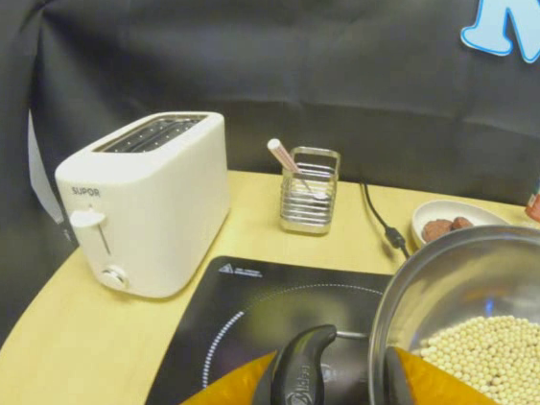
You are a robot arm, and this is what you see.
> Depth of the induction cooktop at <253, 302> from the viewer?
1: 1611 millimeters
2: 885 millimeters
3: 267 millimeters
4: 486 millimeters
3
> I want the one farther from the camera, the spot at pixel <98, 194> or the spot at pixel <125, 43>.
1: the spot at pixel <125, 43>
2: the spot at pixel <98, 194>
1
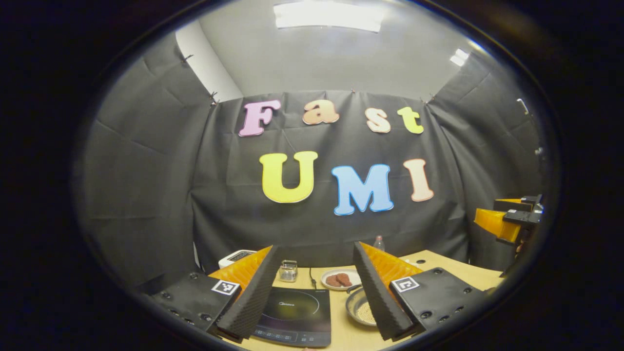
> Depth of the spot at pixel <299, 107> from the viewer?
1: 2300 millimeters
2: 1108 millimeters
2
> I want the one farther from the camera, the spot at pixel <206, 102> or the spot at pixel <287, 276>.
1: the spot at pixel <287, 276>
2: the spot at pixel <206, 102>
2
